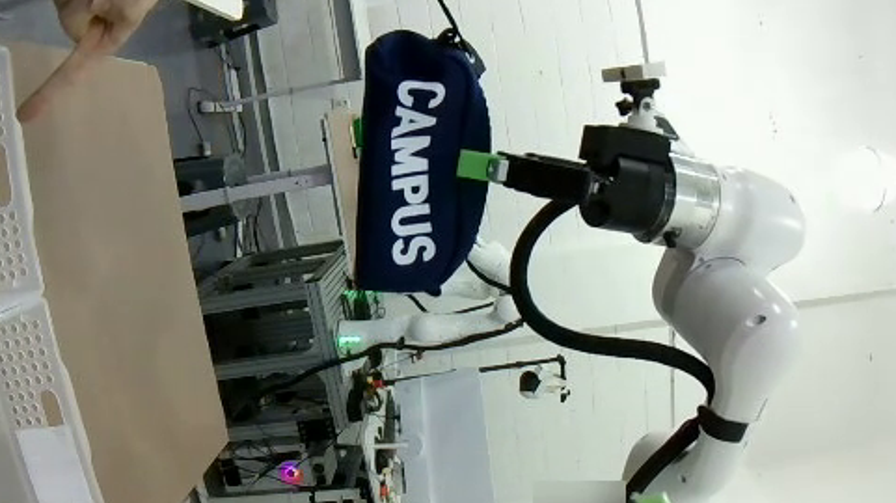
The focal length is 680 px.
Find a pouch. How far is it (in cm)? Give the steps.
Location: (421, 166)
Edge pixels: (418, 293), (431, 38)
Span in pixels = √((431 − 418)² + (293 − 38)²) = 255 px
Physical span ≈ 20.2 cm
Distance = focal length × physical span ÷ span in pixels = 680 × 20.2 ÷ 255 = 53.9 cm
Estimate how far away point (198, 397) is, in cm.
95.8
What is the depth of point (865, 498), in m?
3.895
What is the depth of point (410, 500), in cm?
254.5
